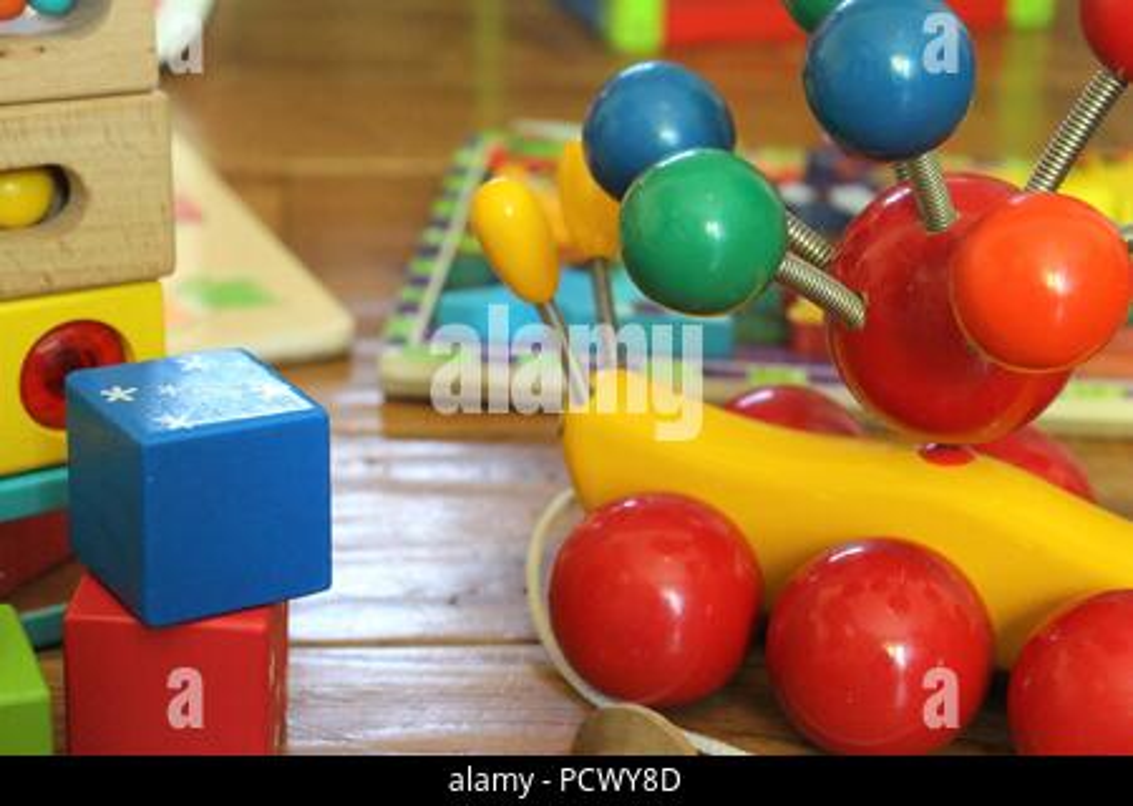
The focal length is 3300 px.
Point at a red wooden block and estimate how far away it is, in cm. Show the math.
Location: (172, 681)
Opposite edges: (66, 671), (285, 691)
Size in the image = √((285 − 66)² + (691 − 671)²) = 220 px
Physical size ≈ 4.1 cm
Depth = focal length × physical size / size in the image = 3300 × 4.1 / 220 = 61.5 cm
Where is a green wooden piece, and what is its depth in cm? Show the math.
Location: (703, 232)
Opposite edges: (623, 248), (784, 217)
Size in the image = √((784 − 623)² + (248 − 217)²) = 164 px
Physical size ≈ 3.0 cm
Depth = focal length × physical size / size in the image = 3300 × 3.0 / 164 = 60.4 cm
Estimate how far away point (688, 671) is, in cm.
64.5
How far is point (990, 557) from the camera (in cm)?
64.8
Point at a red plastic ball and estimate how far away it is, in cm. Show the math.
Location: (927, 328)
Opposite edges: (884, 192), (965, 444)
Size in the image = √((965 − 884)² + (444 − 192)²) = 265 px
Physical size ≈ 5.0 cm
Depth = focal length × physical size / size in the image = 3300 × 5.0 / 265 = 62.3 cm
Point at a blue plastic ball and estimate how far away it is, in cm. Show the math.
Location: (653, 122)
Opposite edges: (587, 152), (718, 94)
Size in the image = √((718 − 587)² + (152 − 94)²) = 143 px
Physical size ≈ 2.8 cm
Depth = focal length × physical size / size in the image = 3300 × 2.8 / 143 = 64.6 cm
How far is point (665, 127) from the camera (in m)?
0.644
